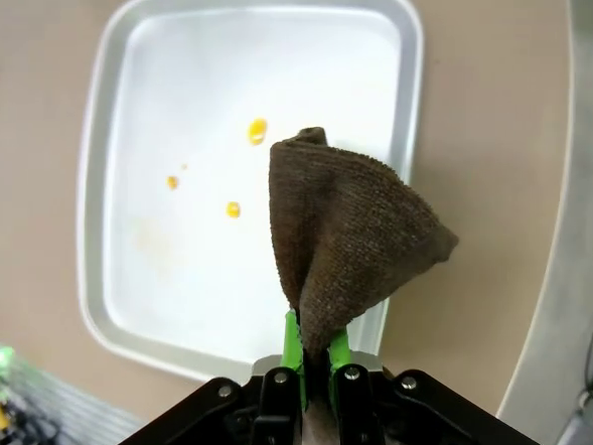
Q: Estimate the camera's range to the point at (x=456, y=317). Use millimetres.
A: 287
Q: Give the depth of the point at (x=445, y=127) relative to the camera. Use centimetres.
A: 27.1
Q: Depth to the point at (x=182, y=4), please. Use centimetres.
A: 29.4
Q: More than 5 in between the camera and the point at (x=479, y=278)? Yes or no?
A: yes
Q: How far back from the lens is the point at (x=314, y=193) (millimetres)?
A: 132
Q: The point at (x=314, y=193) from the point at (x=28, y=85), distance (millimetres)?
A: 452
